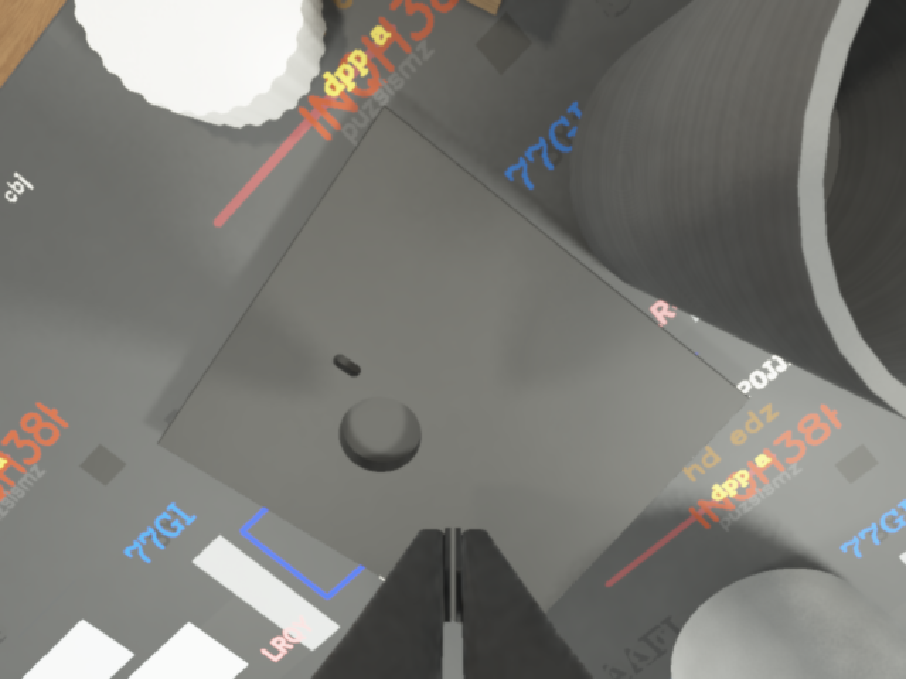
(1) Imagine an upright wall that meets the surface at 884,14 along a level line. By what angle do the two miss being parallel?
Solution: 0°.
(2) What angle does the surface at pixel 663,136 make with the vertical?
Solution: 0°.
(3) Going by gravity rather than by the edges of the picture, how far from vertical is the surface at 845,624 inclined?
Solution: 4°.
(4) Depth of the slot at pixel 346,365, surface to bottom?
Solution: 0.5 centimeters.
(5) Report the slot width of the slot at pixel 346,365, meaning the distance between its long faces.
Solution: 0.5 centimeters.
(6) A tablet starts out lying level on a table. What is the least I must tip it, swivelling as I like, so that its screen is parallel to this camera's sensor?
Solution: 16°.
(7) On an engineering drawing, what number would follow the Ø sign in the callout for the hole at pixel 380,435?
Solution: 2.8 centimeters.
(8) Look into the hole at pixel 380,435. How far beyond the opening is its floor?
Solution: 0.7 centimeters.
